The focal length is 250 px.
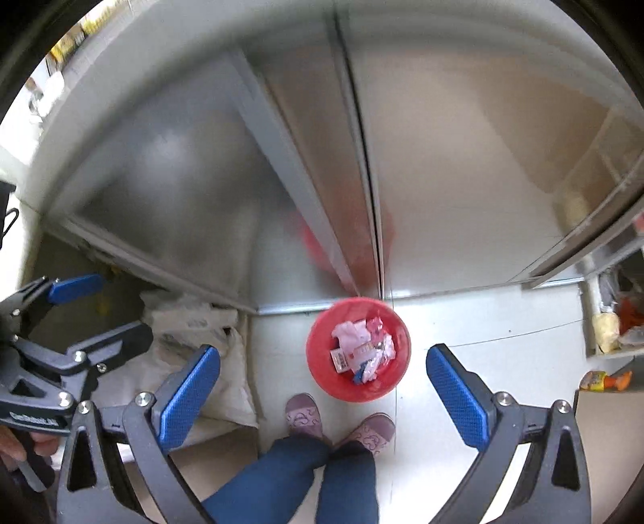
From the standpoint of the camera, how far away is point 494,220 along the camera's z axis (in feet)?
0.729

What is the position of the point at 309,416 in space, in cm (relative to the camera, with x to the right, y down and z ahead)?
(-4.1, 38.7, 59.1)

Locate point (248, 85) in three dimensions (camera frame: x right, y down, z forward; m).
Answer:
(-0.036, -0.089, 0.086)

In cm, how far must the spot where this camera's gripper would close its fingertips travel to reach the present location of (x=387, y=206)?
13.1

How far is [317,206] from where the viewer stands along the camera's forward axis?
197 millimetres

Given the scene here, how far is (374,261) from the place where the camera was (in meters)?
0.325

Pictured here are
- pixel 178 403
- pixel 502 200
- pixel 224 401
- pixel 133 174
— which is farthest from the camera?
pixel 224 401

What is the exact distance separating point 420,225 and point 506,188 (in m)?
0.099

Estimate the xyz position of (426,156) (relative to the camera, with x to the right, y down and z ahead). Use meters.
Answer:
(0.068, -0.080, 0.143)

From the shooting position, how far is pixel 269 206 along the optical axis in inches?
7.61

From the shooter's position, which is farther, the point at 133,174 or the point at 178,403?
the point at 133,174

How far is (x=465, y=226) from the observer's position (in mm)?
238

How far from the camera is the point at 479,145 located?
0.410 ft

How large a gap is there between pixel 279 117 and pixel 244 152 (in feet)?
0.114

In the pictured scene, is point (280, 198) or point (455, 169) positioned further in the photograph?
point (280, 198)

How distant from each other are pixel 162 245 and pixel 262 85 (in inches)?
8.94

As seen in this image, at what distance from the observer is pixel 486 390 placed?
6.4 centimetres

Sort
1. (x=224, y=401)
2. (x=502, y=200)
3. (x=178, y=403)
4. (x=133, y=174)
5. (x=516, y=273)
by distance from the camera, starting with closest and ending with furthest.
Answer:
(x=178, y=403) → (x=133, y=174) → (x=502, y=200) → (x=516, y=273) → (x=224, y=401)

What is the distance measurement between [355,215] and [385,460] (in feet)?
2.199

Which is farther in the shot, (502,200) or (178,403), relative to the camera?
(502,200)

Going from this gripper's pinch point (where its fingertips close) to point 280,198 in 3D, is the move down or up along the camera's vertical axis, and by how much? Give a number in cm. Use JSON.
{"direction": "up", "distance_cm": 9.6}

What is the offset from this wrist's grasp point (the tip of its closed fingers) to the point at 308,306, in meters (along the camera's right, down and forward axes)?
(-0.041, 0.042, 0.482)

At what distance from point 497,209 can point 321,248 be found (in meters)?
0.202

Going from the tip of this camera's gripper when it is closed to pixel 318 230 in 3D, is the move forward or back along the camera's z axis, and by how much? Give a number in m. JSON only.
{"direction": "forward", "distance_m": 0.109}

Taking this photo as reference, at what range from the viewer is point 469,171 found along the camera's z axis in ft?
0.504

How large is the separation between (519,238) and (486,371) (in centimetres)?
43.7

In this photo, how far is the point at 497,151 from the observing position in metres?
0.127
